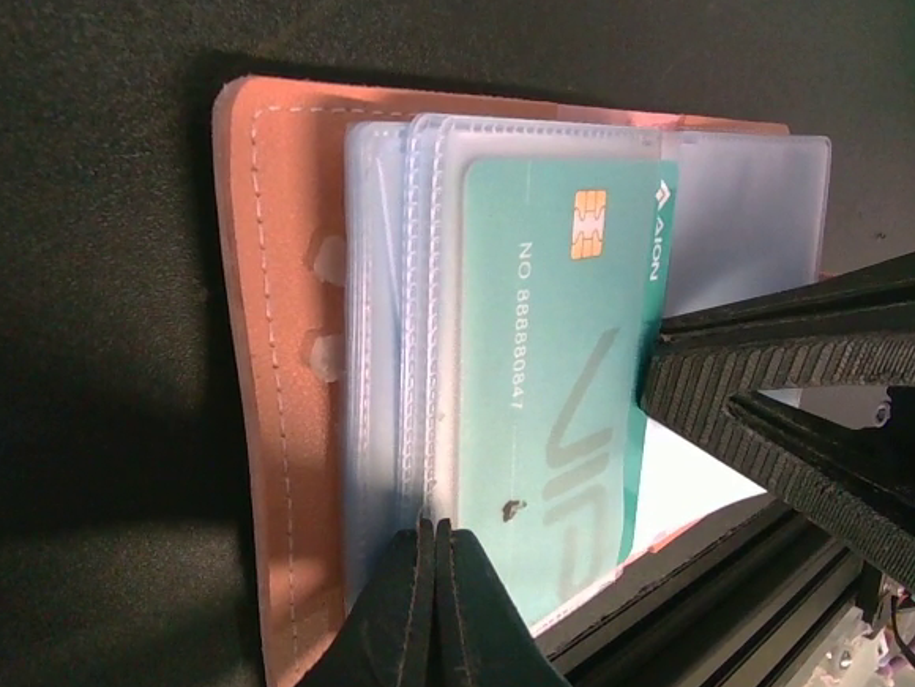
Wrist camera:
How far left or right of the fingertips is the teal card @ (563, 237) (meters)?
right: 0.020 m
In the camera on the hand, the teal card @ (563, 237) is how much up or down from the gripper center line (meters)?
up: 0.044 m
